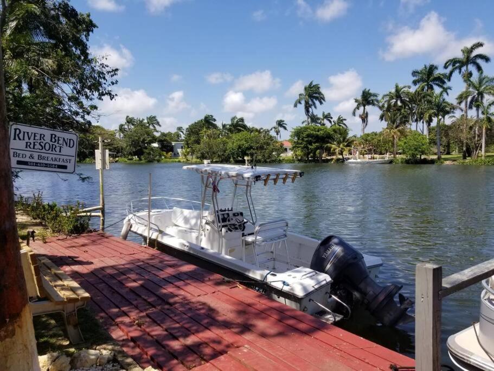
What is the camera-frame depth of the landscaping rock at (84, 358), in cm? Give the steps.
Edge pixels: (71, 358), (100, 355)
Physical size parallel to the image plane ≈ 27.9 cm
Size in pixels = √((100 - 71)² + (358 - 355)²) = 29 px
Focal length ≈ 390 px
Depth = focal length · physical size / size in pixels = 390 · 27.9 / 29 = 375.2 cm
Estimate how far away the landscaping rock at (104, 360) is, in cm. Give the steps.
Edge pixels: (97, 359), (112, 359)
Physical size parallel to the image plane ≈ 15.2 cm
Size in pixels = 112 - 97 = 15 px
Depth = focal length · physical size / size in pixels = 390 · 15.2 / 15 = 395.2 cm
